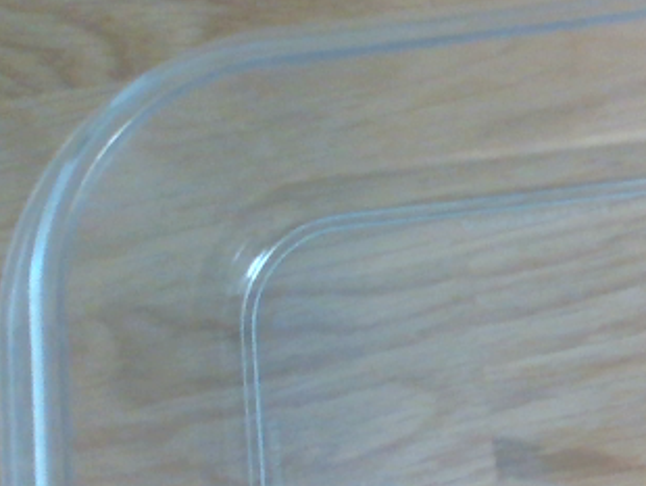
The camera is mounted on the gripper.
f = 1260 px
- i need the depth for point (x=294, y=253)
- 28 cm
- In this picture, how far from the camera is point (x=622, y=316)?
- 26 cm
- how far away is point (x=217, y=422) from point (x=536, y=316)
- 7 cm
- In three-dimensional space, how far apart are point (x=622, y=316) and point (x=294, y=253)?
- 7 cm
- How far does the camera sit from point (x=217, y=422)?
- 27 cm
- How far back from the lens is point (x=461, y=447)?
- 26 cm
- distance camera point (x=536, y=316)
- 27 cm
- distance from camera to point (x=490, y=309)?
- 27 cm
